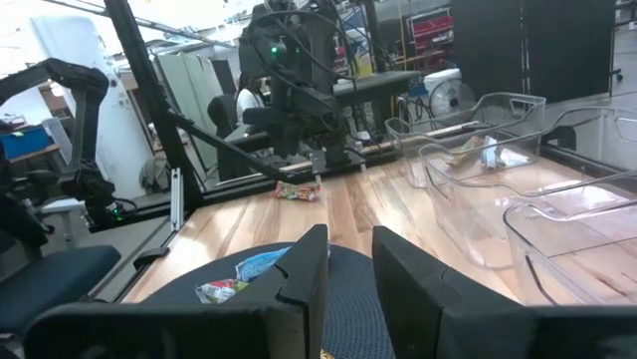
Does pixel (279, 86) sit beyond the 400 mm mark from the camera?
Yep.
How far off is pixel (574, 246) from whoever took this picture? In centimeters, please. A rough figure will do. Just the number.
33
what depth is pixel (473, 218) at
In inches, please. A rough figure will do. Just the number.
15
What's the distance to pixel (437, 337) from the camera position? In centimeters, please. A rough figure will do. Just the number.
6
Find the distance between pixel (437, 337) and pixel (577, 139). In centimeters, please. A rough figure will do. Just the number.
69
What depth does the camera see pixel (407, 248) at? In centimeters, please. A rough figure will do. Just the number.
9
